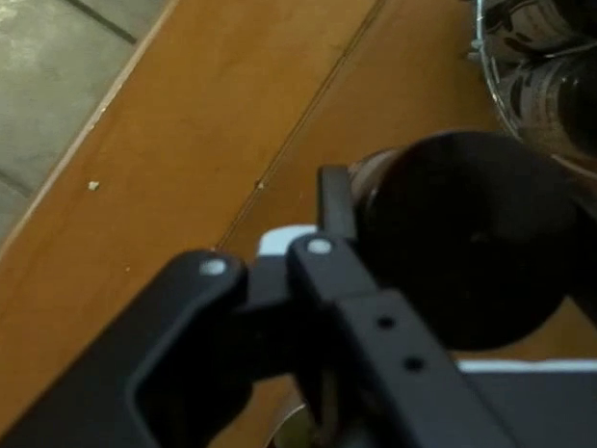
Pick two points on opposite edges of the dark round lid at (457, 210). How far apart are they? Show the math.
Actual size ≈ 4.3 cm
Edges: (395, 148), (556, 308)
Size in pixels = √((556 − 395)² + (308 − 148)²) = 227 px
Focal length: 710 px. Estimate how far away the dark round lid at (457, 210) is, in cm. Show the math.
Distance from the camera = focal length × actual size / size in pixels = 710 × 4.3 / 227 = 13.4 cm
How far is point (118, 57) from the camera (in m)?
1.174
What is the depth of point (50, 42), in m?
1.166
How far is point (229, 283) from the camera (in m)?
0.113
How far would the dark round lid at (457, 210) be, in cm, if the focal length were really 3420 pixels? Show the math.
Distance from the camera = focal length × actual size / size in pixels = 3420 × 4.3 / 227 = 64.8 cm
